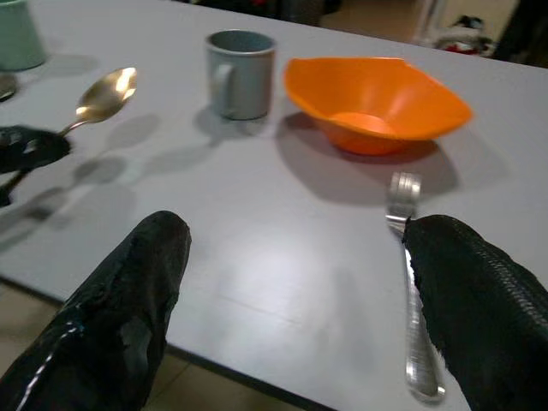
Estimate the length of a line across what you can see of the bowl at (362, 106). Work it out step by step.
Real size: about 17.8 cm
Edges: (299, 106), (467, 106)
Size in the image = 467 - 299 = 168 px
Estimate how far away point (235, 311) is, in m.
0.237
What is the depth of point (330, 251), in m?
0.280
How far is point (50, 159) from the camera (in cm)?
27.1
